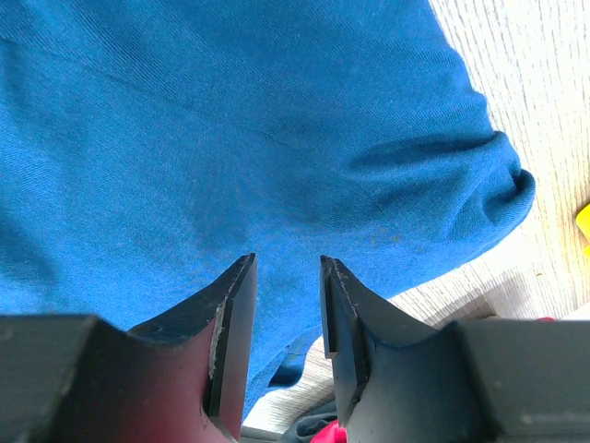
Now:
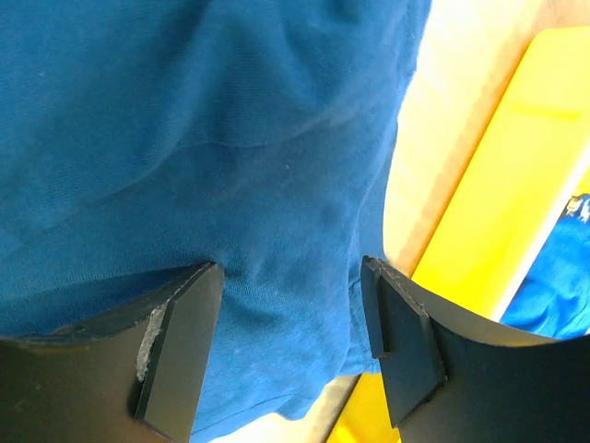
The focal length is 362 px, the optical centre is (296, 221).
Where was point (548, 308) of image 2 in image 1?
out of view
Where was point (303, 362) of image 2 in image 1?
out of view
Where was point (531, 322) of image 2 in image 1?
out of view
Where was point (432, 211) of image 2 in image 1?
out of view
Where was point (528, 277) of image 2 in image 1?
out of view
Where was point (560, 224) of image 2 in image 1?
out of view
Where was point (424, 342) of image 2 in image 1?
on the gripper
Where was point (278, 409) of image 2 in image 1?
out of view
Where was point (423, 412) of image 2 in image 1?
on the gripper
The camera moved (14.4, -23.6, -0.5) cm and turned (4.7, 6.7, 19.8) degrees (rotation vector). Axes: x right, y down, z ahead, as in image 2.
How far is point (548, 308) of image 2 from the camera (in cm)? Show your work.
Match in image 1: out of view, so can't triangulate
Estimated depth ≈ 27.9 cm
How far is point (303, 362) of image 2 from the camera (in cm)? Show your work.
Match in image 1: out of view, so can't triangulate
Estimated depth ≈ 19.5 cm
